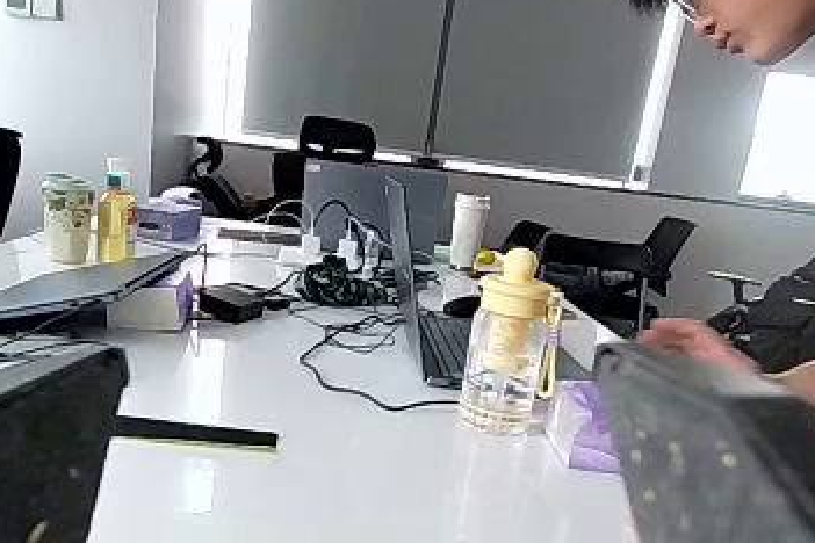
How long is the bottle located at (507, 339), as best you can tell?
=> Roughly 18.5 cm.
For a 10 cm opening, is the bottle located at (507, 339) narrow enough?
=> Yes.
